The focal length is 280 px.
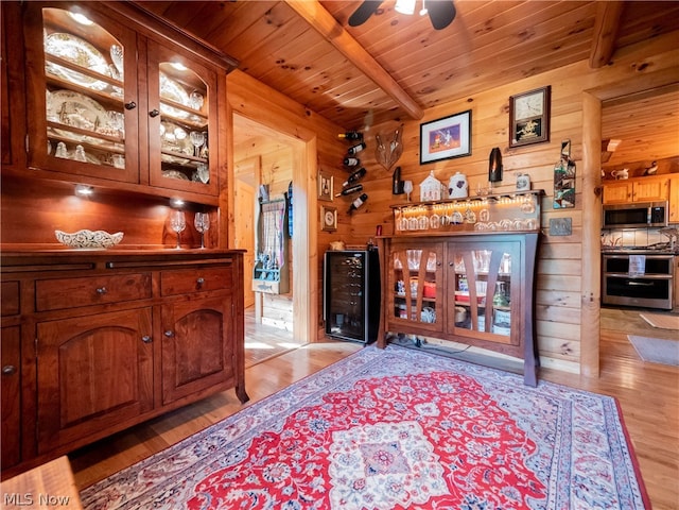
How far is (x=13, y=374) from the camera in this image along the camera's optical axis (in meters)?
1.07

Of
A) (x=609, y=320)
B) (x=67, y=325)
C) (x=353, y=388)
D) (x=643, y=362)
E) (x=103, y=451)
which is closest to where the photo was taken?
(x=67, y=325)

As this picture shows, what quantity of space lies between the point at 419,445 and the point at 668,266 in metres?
5.53

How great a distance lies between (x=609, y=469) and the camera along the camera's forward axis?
127 centimetres

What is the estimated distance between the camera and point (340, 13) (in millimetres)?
1798

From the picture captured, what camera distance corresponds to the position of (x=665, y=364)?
239cm

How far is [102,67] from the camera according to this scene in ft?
4.99

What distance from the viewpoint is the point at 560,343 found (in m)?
2.35

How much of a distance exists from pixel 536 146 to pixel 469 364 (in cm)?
197

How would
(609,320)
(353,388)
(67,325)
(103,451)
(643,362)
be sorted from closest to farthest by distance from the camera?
(67,325)
(103,451)
(353,388)
(643,362)
(609,320)

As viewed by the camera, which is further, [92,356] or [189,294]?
[189,294]

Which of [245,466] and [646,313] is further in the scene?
[646,313]

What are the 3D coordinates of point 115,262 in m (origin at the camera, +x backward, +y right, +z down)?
(-1.31, -1.04, 0.04)

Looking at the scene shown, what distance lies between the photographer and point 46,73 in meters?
1.32

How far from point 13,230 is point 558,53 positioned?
3637 mm

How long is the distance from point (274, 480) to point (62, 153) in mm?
1837

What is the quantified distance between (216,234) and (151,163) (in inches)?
22.9

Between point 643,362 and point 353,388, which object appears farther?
point 643,362

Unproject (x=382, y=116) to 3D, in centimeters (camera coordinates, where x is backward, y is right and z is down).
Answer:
(-319, 48, -155)

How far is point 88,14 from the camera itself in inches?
54.7

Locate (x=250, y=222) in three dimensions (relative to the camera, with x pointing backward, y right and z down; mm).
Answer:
(-4645, -1448, -529)

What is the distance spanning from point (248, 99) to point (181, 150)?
0.92 meters

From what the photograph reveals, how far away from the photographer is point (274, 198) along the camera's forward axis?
3717mm
